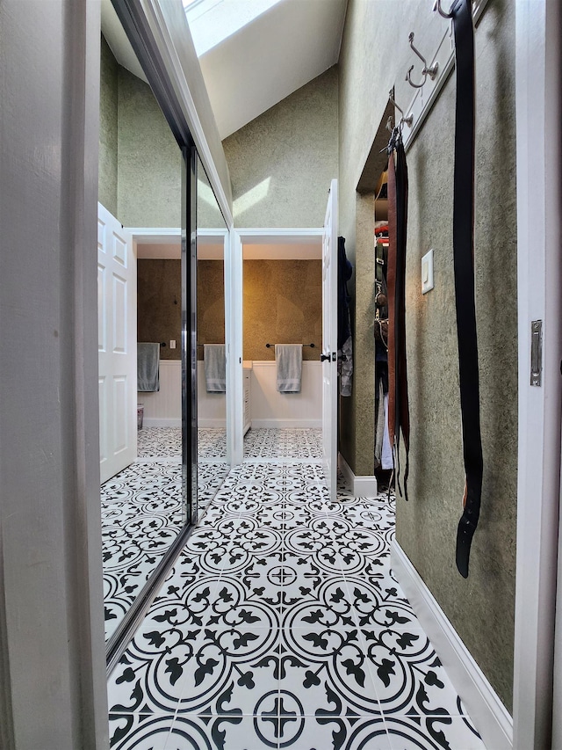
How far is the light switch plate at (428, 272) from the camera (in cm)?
100.8
